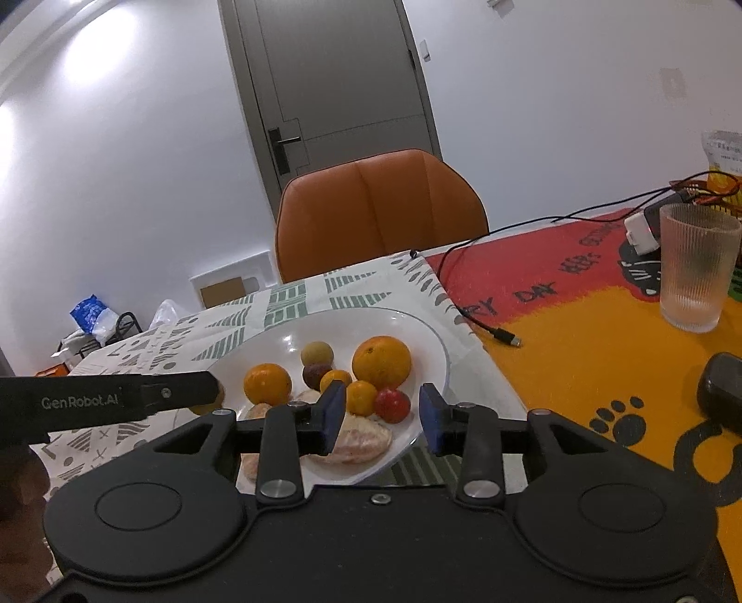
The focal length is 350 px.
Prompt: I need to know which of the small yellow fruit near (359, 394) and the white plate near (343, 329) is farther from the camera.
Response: The white plate is the farther one.

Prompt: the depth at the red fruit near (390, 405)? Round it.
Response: The depth is 21 centimeters.

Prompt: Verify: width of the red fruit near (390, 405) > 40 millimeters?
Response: nope

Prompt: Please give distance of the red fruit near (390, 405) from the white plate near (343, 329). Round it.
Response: Straight line: 11 centimeters.

